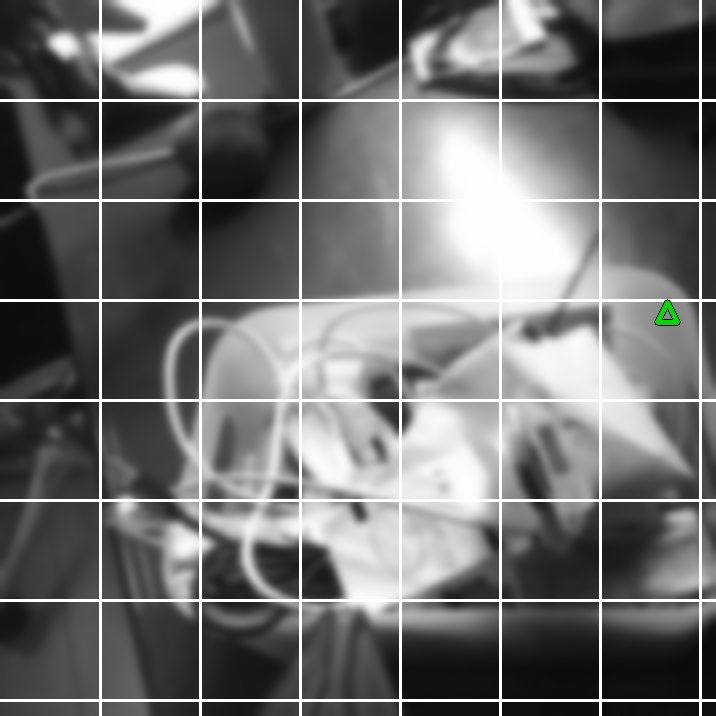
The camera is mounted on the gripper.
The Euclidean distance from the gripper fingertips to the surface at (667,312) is 247 millimeters.
